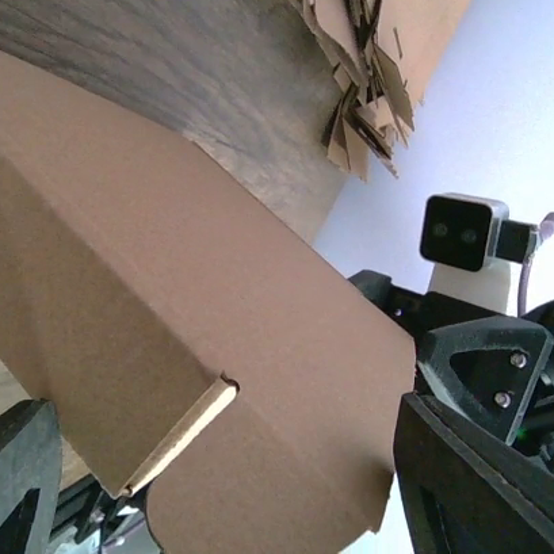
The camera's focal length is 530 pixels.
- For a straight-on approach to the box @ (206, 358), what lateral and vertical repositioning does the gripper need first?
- 0.1 inches left, then 0.6 inches up
